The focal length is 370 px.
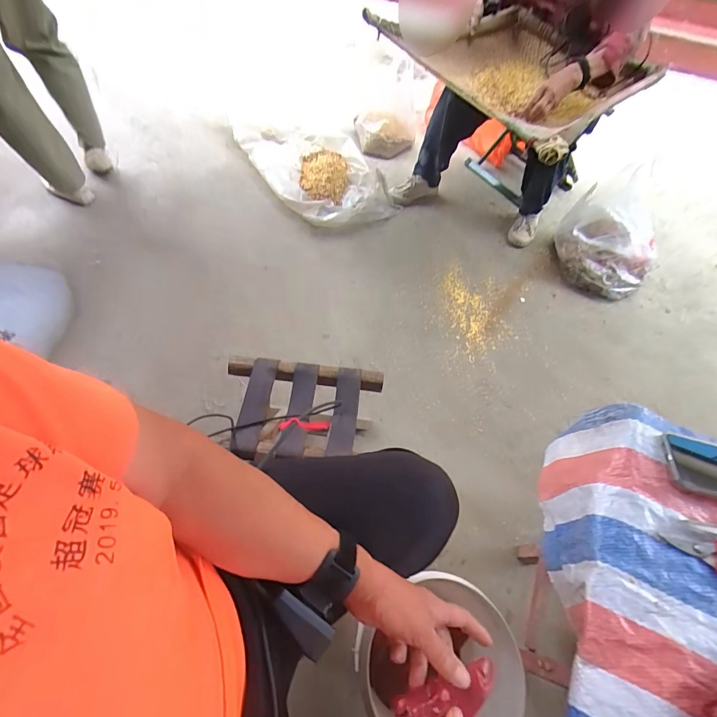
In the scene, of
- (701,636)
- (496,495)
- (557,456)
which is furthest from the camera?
(496,495)

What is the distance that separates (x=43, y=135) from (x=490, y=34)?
155.0cm

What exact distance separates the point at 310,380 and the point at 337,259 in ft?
2.204

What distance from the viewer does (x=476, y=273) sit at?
141.3 centimetres

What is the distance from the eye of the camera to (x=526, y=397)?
3.521ft

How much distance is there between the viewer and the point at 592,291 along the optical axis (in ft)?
4.283

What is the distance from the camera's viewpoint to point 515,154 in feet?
5.682

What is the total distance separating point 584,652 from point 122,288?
1.331 meters

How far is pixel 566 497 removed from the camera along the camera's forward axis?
0.536 m

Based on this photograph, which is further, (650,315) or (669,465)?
(650,315)

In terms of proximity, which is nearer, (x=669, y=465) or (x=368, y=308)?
(x=669, y=465)

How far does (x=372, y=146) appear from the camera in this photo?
159.7cm

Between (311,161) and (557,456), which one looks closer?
(557,456)

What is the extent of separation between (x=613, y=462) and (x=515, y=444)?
1.657 feet

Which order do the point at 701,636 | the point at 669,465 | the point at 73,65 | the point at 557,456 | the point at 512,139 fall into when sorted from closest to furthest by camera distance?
the point at 701,636 → the point at 669,465 → the point at 557,456 → the point at 73,65 → the point at 512,139

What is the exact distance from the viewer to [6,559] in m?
0.160

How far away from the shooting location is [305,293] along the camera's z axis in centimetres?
124.4

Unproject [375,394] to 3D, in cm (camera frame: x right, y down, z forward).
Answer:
(4.9, 10.3, 104.4)

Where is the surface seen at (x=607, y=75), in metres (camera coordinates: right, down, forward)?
(0.722, -0.821, 1.064)

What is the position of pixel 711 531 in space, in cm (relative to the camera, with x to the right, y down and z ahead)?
(42.3, 20.8, 44.0)

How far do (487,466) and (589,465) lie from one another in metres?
0.432

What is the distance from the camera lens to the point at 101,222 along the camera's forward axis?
125.1cm

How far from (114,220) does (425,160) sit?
3.829ft
